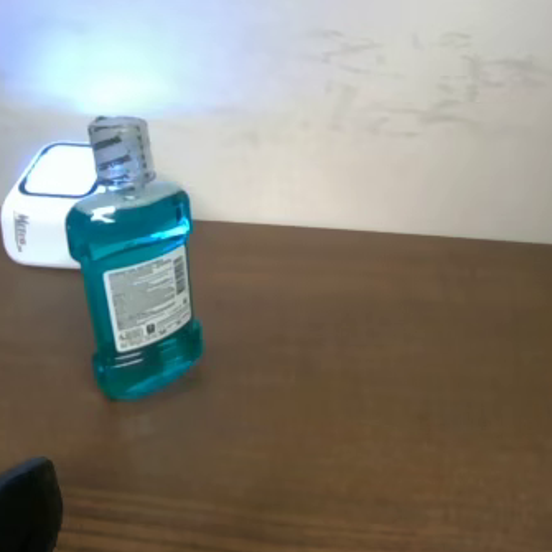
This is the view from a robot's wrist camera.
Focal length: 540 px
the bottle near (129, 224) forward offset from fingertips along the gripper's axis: 220 millimeters.
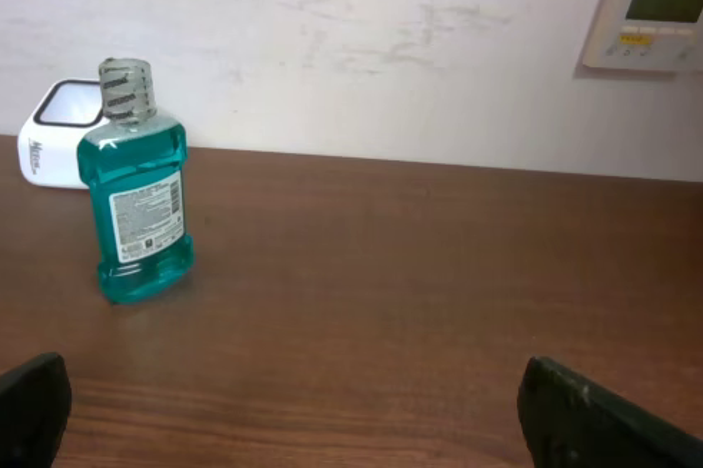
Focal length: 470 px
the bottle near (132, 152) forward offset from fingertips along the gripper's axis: 220 millimeters.
